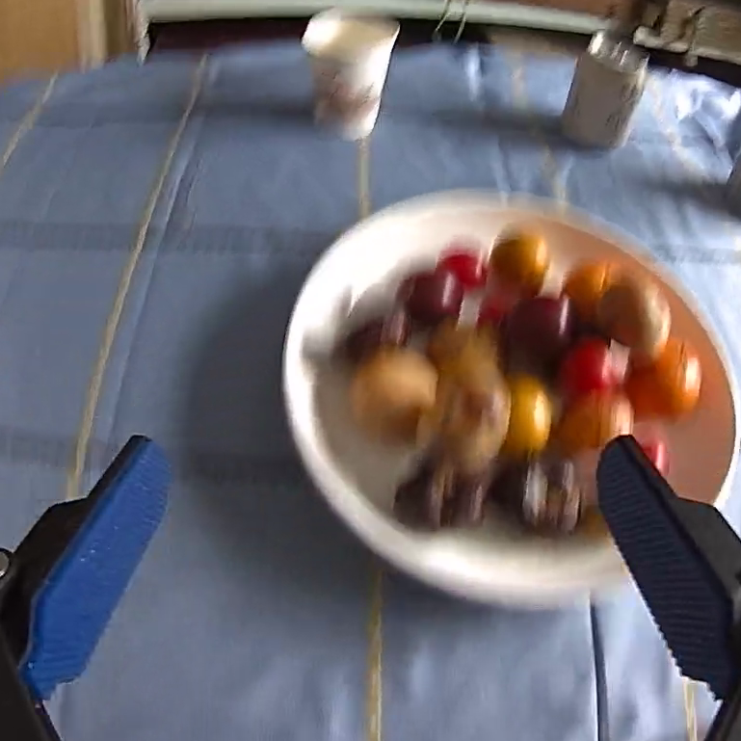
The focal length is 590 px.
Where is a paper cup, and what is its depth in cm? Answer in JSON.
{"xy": [349, 49], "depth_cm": 42.3}
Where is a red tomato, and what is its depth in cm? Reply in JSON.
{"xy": [590, 366], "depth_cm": 28.1}
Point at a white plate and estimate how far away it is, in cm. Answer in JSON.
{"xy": [493, 562], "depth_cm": 24.8}
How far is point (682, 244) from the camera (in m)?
0.430
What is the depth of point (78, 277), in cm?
35.9
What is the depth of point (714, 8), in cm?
114.5
